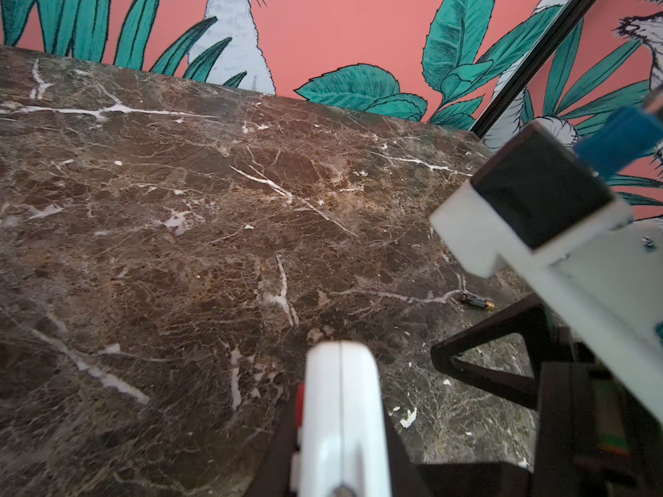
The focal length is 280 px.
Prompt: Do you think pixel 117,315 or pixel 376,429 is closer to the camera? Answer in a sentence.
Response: Comparing how far pixel 117,315 and pixel 376,429 are from the camera, the nearer is pixel 376,429.

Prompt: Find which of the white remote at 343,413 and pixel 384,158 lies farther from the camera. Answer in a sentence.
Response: Ranking the white remote at 343,413 and pixel 384,158 by depth, the farther comes out as pixel 384,158.

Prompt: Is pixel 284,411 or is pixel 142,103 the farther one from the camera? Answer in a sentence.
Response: Checking pixel 284,411 against pixel 142,103, the farther from the camera turns out to be pixel 142,103.

